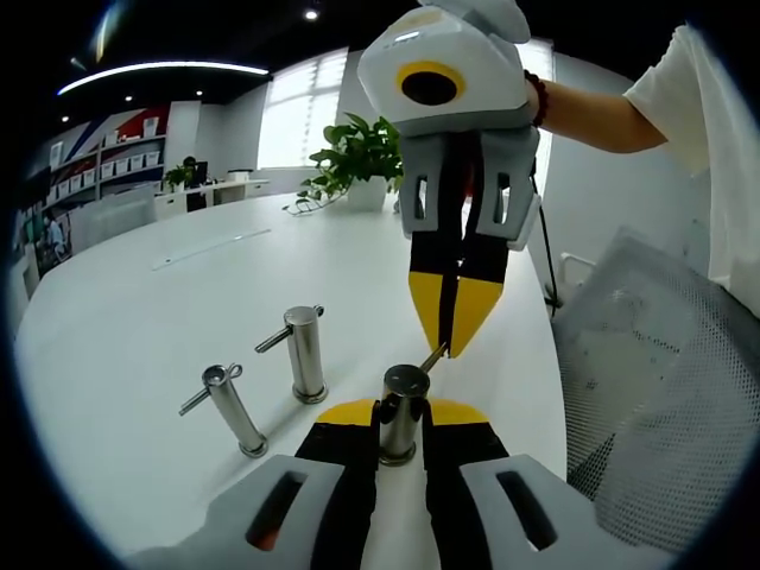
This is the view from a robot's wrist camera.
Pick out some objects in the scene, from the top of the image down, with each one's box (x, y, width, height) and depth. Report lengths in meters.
1. white window blind: [258, 49, 90, 120], 2.613 m
2. green potted plant: [293, 113, 111, 100], 0.730 m
3. white storage box: [227, 170, 25, 12], 2.732 m

